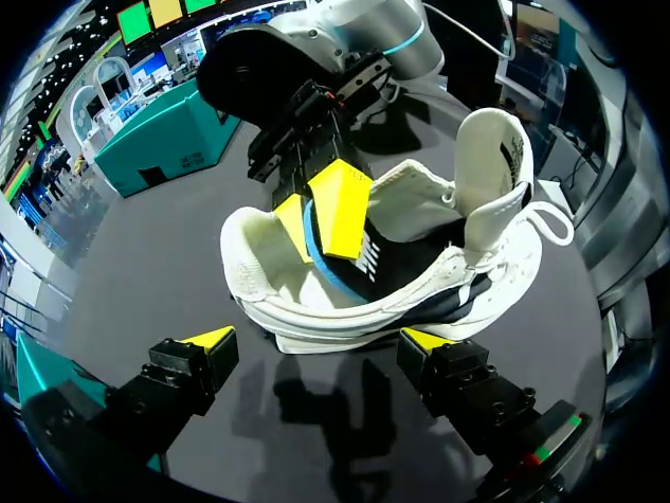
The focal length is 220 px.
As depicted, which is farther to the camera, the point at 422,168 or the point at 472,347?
the point at 422,168

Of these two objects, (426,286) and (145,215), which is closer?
(426,286)

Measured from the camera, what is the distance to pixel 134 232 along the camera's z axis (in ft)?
0.92

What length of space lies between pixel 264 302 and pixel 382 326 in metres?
0.07

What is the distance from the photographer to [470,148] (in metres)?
0.09

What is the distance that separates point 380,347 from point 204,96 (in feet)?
0.76

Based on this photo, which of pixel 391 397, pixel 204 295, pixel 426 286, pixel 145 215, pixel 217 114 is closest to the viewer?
pixel 426 286

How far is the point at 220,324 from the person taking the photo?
0.641 ft

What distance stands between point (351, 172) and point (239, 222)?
5.7 cm

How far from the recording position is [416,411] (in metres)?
0.14

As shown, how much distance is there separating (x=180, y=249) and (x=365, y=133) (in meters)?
0.35

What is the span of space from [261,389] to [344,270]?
0.14 meters

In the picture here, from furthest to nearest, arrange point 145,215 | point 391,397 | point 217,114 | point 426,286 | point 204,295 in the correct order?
1. point 217,114
2. point 145,215
3. point 204,295
4. point 391,397
5. point 426,286

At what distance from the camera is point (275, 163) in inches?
6.18

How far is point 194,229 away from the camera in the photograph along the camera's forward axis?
26.6 centimetres

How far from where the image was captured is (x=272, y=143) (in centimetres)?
14.1

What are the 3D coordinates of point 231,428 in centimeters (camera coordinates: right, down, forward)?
(-9.2, 16.1, 13.9)

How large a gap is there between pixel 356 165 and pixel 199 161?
0.37 metres

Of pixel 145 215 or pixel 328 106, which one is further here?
pixel 145 215

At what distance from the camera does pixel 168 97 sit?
1.406 feet

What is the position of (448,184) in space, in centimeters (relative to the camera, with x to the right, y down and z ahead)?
(7.2, -4.2, 12.5)

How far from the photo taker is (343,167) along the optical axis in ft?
0.29

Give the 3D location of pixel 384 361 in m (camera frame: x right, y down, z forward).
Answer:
(0.043, 0.094, 0.171)
